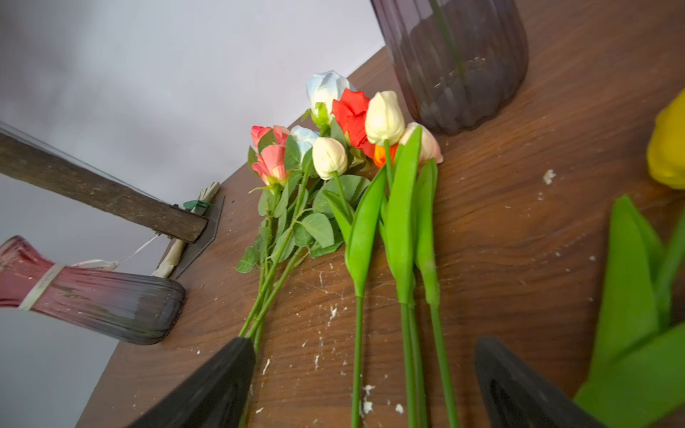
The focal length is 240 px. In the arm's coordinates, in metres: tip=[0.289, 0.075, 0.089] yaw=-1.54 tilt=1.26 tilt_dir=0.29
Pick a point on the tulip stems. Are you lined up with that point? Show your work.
Tulip stems: at (407, 352)
Spot straight below the gripper: (444, 381)
Error right in the picture: about -0.014 m
Error up in the picture: about 0.013 m
Picture right, in the arm's axes = (cos(yaw), sin(yaw)) = (cos(-1.54), sin(-1.54)) = (0.031, -1.000)
Picture up, in the arm's axes = (-sin(yaw), cos(yaw)) = (1.000, 0.031)
Move = error right * picture right + error up * picture up = -0.014 * (0.031, -1.000) + 0.013 * (1.000, 0.031) = (0.013, 0.014) m
Target = tip + move = (0.289, 0.075) + (0.013, 0.014) = (0.302, 0.089) m
Distance to move = sqrt(0.013^2 + 0.014^2) = 0.019 m
Lined up (within 0.02 m)? 0.019 < 0.02, so yes
